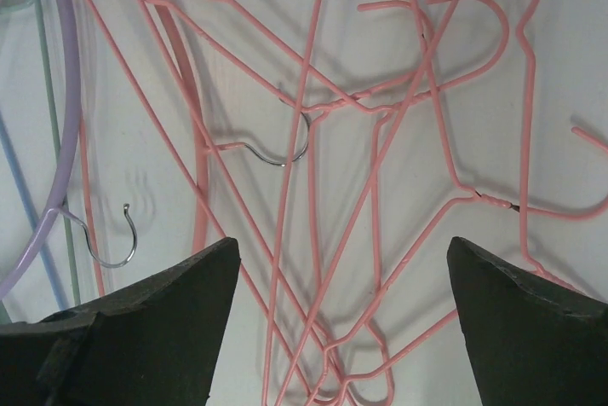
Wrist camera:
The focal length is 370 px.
Query: In this wrist-cam shot, is the metal hook seen at (64, 211) right of the fingers?
Result: no
Query: how far away is the metal hook seen at (64, 211) from the camera in this shot
(Unit: cm)
Result: 32
